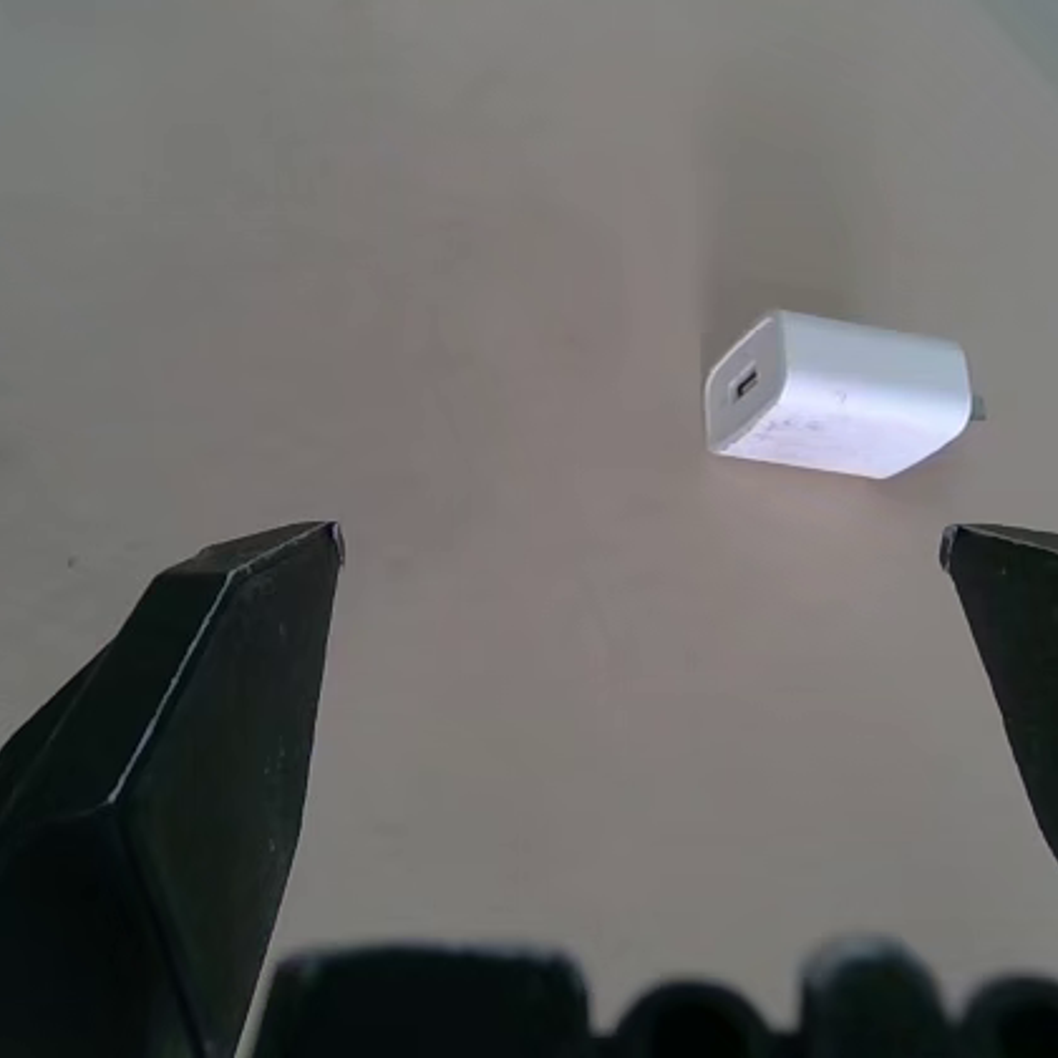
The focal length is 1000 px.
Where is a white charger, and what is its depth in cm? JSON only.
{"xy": [812, 391], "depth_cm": 21.3}
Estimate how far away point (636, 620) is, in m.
0.215
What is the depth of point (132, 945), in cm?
6.1
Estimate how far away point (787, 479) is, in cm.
24.8
